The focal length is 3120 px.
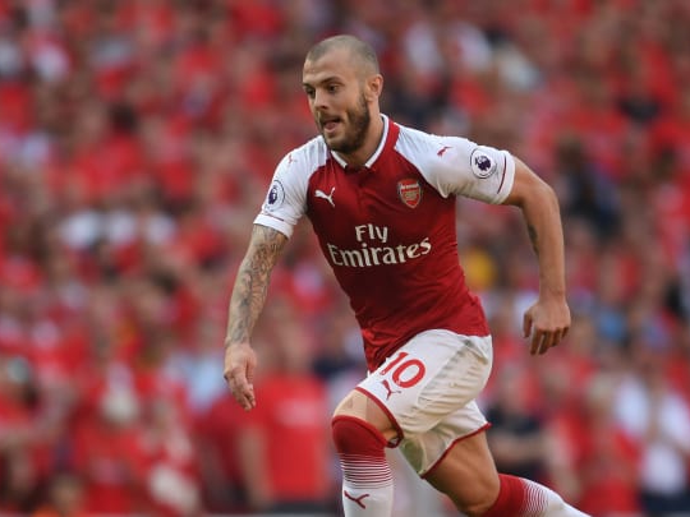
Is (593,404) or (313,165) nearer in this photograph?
(313,165)

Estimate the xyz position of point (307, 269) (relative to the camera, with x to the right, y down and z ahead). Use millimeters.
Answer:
(-344, 105, 28483)

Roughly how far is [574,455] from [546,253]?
1182 centimetres

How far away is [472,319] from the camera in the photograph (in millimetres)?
15020

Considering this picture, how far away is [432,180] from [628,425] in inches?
537

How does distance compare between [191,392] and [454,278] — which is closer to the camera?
[454,278]

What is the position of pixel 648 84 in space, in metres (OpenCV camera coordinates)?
(3.55, -2.03, 36.52)

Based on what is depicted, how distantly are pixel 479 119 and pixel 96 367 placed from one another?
9.08 meters

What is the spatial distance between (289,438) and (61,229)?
11.8 feet

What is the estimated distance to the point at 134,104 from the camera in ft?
99.4

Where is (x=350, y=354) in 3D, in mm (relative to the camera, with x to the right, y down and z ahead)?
(48, 806, 26220)

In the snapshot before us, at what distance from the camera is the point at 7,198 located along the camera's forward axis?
1077 inches

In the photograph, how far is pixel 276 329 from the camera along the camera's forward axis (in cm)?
2518

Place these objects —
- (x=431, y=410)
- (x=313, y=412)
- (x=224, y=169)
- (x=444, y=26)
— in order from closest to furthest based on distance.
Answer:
(x=431, y=410) → (x=313, y=412) → (x=224, y=169) → (x=444, y=26)

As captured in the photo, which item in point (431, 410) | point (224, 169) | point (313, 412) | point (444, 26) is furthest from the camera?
point (444, 26)

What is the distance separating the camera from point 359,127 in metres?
14.2

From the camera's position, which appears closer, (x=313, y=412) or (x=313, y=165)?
(x=313, y=165)

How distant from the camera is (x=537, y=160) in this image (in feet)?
107

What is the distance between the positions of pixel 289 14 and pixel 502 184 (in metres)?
19.7

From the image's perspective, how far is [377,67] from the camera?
1445cm

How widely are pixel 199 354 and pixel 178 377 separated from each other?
0.39 metres

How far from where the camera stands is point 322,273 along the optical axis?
1126 inches

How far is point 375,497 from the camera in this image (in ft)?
45.4
